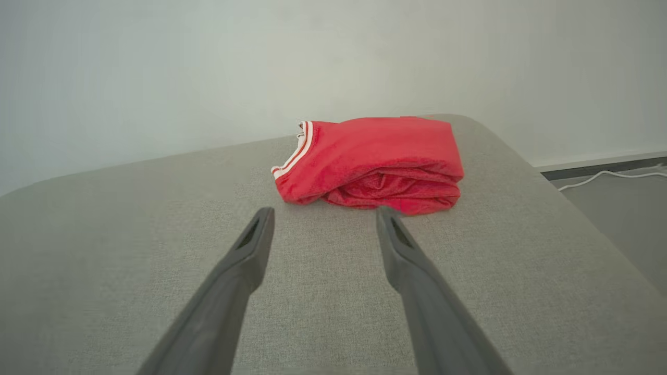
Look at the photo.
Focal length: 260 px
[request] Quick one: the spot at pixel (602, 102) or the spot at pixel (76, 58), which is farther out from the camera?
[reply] The spot at pixel (602, 102).
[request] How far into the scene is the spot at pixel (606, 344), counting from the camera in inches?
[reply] 7 inches.
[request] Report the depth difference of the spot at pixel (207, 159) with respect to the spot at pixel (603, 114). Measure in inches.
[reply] -8 inches.
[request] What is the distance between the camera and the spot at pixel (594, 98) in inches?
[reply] 24 inches.
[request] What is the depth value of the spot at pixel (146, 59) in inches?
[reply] 21 inches.
